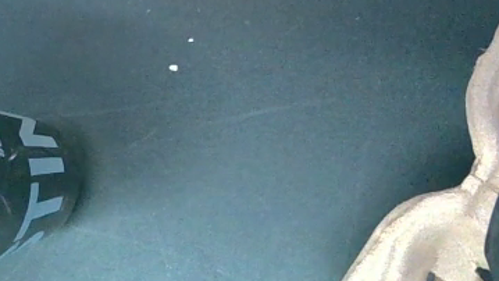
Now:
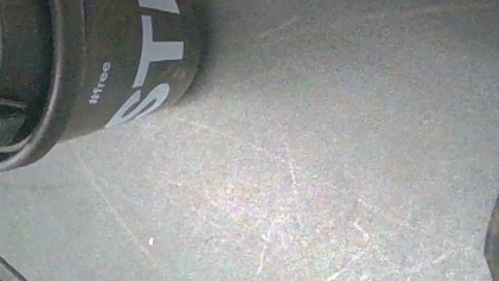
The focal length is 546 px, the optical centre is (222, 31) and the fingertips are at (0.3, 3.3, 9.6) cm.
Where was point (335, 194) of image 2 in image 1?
[200, 269]
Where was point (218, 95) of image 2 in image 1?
[99, 201]
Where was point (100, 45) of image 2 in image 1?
out of view
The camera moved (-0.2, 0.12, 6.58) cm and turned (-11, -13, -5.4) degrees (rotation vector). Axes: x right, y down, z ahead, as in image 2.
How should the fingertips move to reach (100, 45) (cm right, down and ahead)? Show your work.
Same point in image 1: out of view, so can't triangulate
Depth by eye ≈ 17.2 cm
Right of the camera = (x - centre x) · depth / focal length = (100 - 222) · 17.2 / 546 = -3.8 cm
Down from the camera = (y - centre y) · depth / focal length = (45 - 31) · 17.2 / 546 = 0.4 cm
Offset = (right, down, depth) - fingertips = (-3.8, 0.4, 17.2) - (0.3, 3.3, 9.6) = (-4.1, -2.9, 7.6) cm
Between the fingers? no
